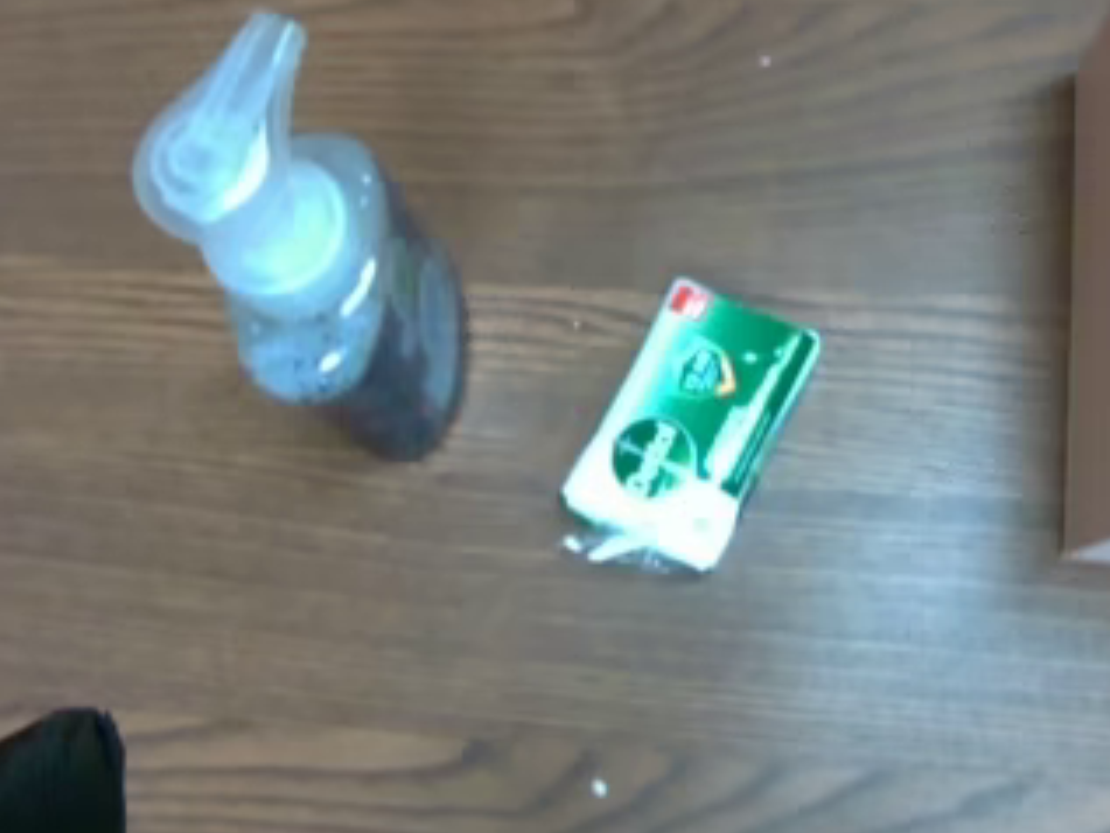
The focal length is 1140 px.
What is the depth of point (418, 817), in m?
0.378
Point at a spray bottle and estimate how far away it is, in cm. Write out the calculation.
Location: (323, 278)
Edge pixels: (229, 306), (400, 197)
Apparent size = sqrt((400 - 229)^2 + (306 - 197)^2) = 203 px
Physical size ≈ 5.9 cm
Distance from the camera = focal length * physical size / apparent size = 1140 * 5.9 / 203 = 33.1 cm
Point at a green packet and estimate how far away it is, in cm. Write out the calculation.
Location: (688, 421)
Edge pixels: (624, 556), (747, 304)
Apparent size = sqrt((747 - 624)^2 + (556 - 304)^2) = 280 px
Physical size ≈ 9.4 cm
Distance from the camera = focal length * physical size / apparent size = 1140 * 9.4 / 280 = 38.3 cm
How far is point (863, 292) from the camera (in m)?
0.414
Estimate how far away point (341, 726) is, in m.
0.387
